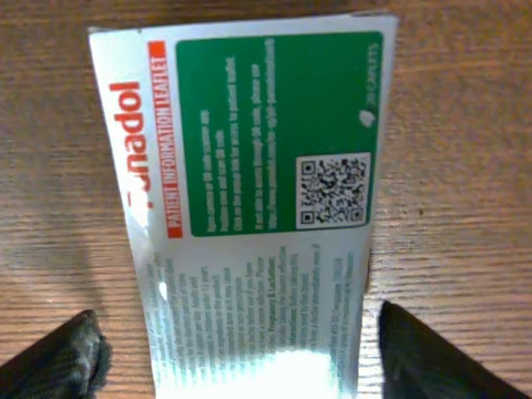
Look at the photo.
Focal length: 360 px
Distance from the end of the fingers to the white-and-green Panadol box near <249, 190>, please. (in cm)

4.7 cm.

